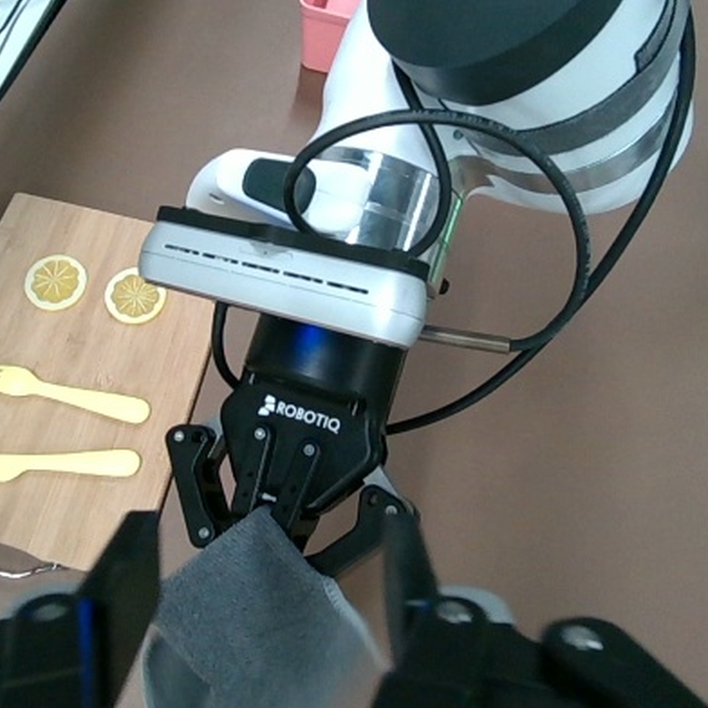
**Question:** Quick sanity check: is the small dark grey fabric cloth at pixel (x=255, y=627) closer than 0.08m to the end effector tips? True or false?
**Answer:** False.

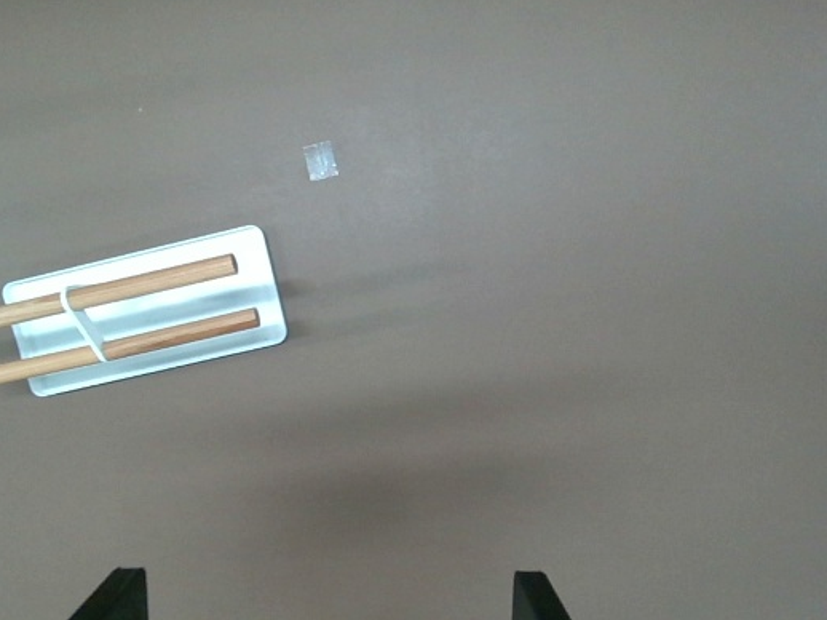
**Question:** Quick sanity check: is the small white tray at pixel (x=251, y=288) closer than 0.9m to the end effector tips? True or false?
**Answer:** True.

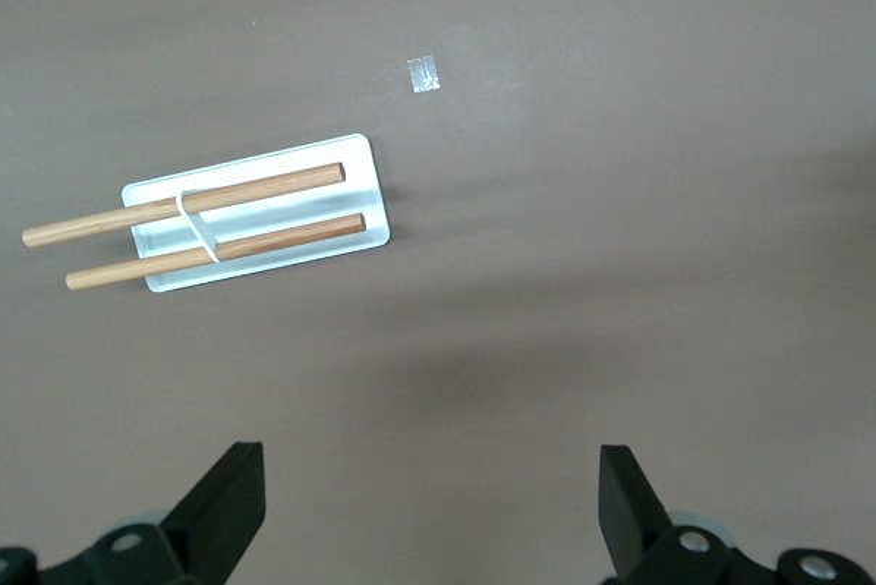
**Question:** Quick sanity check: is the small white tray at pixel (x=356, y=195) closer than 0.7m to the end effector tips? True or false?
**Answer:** True.

